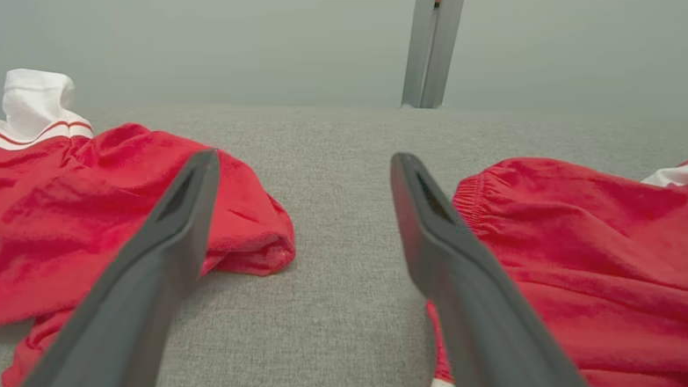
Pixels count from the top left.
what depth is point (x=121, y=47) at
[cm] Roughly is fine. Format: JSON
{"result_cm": 69}

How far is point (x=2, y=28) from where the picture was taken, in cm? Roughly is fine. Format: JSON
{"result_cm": 65}

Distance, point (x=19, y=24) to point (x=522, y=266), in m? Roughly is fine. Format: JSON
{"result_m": 0.84}

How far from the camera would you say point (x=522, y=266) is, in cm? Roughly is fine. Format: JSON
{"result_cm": 26}

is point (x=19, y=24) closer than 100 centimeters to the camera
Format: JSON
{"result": true}

